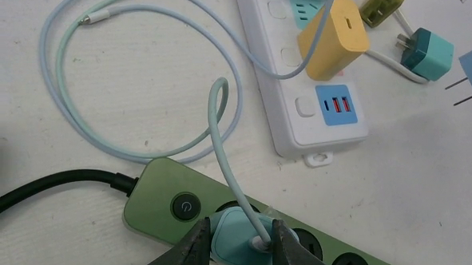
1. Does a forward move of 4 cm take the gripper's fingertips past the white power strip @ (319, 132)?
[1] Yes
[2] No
2
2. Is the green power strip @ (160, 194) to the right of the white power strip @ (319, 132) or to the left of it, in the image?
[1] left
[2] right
1
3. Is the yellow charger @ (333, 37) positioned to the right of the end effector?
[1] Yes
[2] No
1
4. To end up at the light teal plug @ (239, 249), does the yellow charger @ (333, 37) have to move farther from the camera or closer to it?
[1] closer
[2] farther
1
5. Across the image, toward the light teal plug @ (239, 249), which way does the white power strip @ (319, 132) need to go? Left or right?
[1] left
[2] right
1
